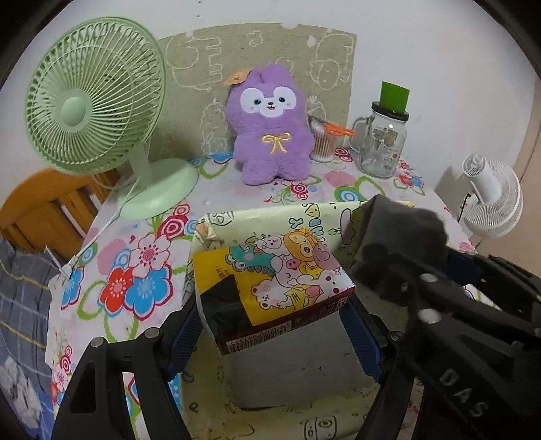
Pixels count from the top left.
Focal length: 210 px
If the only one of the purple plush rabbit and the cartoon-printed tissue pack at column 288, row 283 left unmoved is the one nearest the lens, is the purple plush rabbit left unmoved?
No.
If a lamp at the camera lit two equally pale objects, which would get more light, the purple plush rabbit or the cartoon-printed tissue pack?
The cartoon-printed tissue pack.
